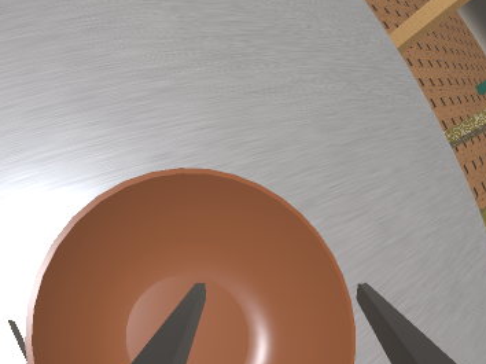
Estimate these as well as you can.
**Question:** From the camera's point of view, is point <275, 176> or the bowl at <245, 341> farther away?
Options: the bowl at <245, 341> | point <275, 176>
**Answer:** point <275, 176>

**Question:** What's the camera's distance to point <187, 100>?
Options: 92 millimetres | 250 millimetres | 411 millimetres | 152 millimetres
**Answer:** 250 millimetres

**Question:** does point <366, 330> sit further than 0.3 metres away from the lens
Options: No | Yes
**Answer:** No

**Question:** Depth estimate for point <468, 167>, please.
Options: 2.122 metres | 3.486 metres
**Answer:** 2.122 metres

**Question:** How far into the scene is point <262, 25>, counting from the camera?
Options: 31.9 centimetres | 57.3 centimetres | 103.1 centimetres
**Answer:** 31.9 centimetres

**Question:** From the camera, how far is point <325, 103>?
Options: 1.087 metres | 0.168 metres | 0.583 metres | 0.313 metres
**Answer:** 0.313 metres

